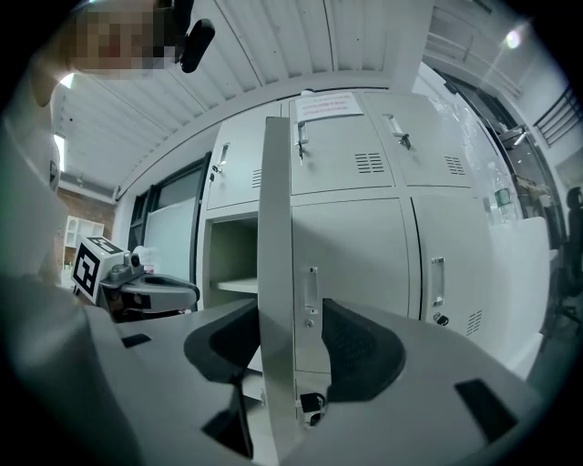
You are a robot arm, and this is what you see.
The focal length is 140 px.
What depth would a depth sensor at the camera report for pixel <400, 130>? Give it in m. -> ~0.291 m.
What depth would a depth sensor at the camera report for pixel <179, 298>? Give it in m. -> ~0.141 m.
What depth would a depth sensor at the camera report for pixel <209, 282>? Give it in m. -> ~0.393 m.
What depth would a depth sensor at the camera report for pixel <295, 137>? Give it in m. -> ~0.371 m.
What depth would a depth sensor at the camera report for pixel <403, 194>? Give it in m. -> ~0.270 m.
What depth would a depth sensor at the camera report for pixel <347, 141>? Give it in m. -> ~0.328 m.
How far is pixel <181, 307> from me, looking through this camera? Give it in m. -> ~0.142 m.
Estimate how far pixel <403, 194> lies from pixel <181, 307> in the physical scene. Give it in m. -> ~0.472 m.
